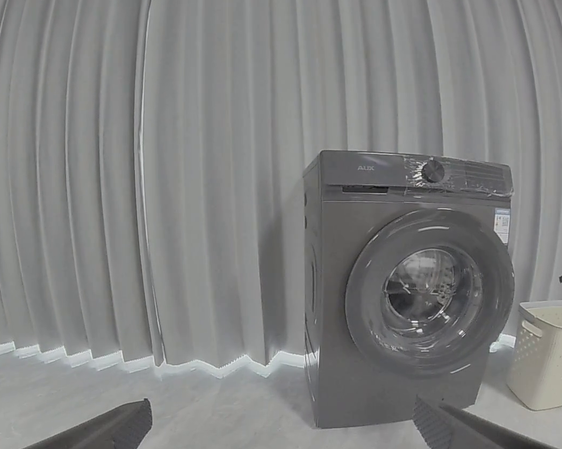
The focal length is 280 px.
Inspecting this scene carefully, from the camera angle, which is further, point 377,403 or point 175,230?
point 175,230

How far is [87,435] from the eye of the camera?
5.5cm

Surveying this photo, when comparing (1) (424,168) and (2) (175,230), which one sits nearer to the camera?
(1) (424,168)

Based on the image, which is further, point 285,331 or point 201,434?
point 285,331

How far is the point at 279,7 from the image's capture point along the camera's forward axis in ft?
3.510

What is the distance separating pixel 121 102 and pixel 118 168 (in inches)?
11.01

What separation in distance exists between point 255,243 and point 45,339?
124.7 cm

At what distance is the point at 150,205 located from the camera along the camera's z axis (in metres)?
1.058

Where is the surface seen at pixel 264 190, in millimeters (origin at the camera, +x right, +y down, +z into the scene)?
(-64, -135, 1094)

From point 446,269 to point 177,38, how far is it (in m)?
1.327

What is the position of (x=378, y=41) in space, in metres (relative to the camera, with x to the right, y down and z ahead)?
(0.427, -0.822, 1.102)

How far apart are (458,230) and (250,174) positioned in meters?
0.724

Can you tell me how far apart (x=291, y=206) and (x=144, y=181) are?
59.7 centimetres

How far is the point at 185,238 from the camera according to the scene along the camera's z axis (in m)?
1.096

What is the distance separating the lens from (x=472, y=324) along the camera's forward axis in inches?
27.80

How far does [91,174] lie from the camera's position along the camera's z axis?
1.065 m

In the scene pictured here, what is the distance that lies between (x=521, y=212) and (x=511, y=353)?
71.9 centimetres

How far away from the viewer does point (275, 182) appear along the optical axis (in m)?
1.144

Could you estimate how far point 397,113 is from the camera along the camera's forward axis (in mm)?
1104

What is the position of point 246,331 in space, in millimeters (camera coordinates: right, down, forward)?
(-151, 462, 1144)

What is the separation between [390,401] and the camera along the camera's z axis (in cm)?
73.4
